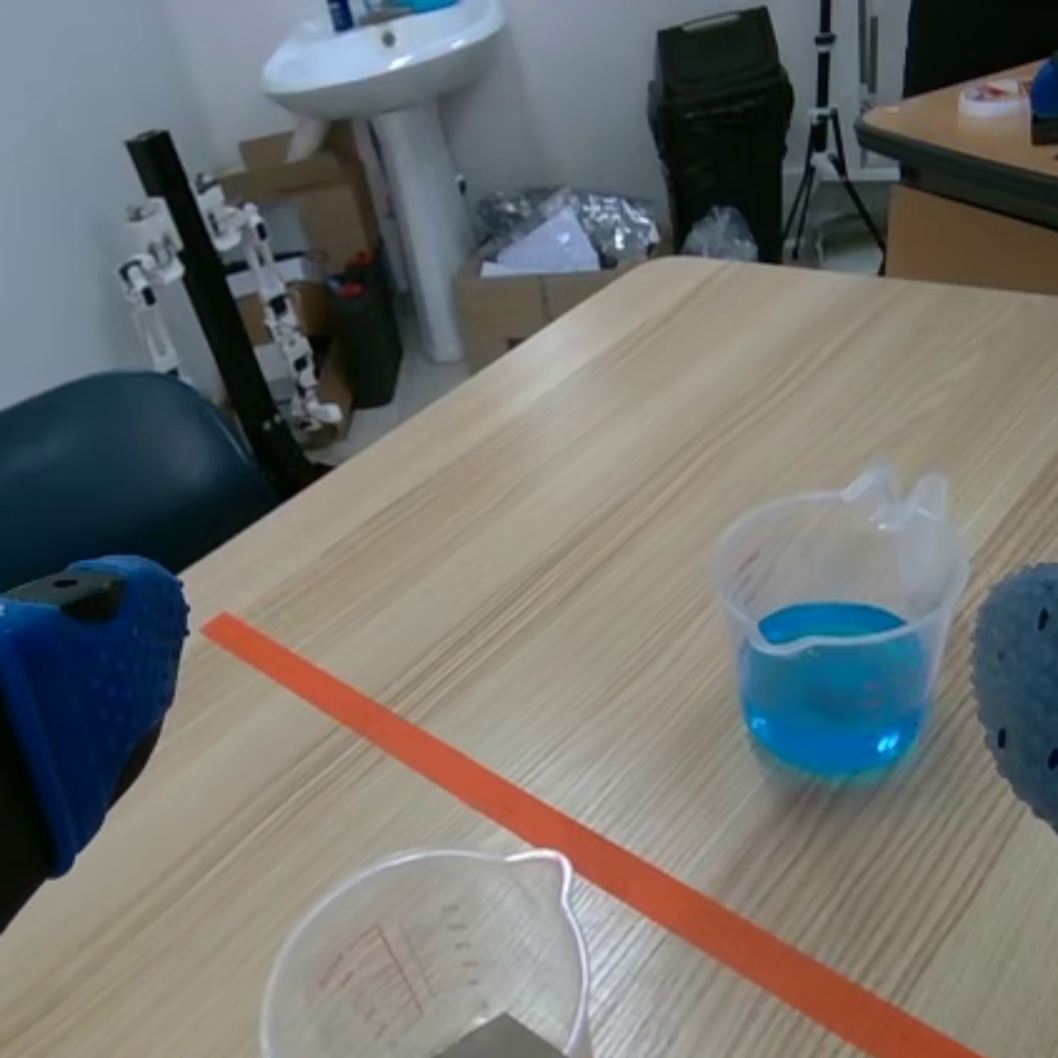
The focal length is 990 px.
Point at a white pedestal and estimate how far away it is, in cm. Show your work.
Position in the image: (418, 163)
Opposite edges: (405, 241), (471, 226)
Size in pixels = √((471 - 405)² + (241 - 226)²) = 68 px
Physical size ≈ 17.0 cm
Depth = focal length · physical size / size in pixels = 990 · 17.0 / 68 = 247.5 cm
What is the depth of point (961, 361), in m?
0.62
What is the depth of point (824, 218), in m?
2.68
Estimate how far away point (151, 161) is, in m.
1.70
